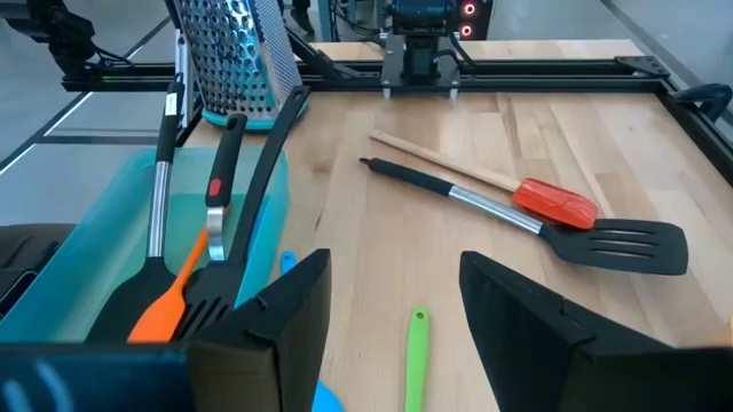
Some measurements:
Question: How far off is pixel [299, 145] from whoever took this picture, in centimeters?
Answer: ~53.2cm

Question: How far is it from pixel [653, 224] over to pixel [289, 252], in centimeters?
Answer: ~36.5cm

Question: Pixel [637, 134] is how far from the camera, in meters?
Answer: ~0.508m

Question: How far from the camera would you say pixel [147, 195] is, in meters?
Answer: ~0.446m

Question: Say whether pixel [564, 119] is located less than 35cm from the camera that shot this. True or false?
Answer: false

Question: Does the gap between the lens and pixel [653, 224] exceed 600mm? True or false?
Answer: false

